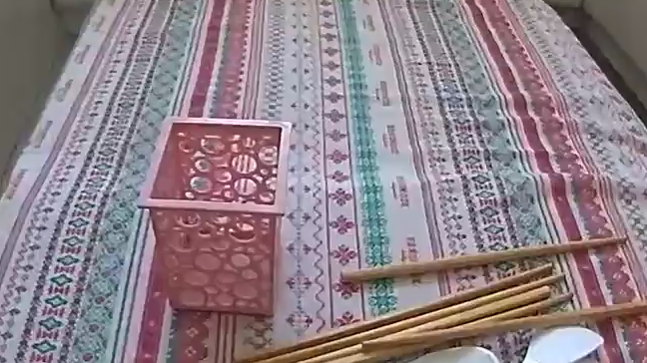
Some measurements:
Suppose the planner mirrors the frame horizontally. Which side, right or left, holds the pink perforated utensil holder at (219, 175)?
Answer:
right
Starting from the middle of the photo, should the arm slide right or left to avoid the pink perforated utensil holder at (219, 175)?
Answer:
right
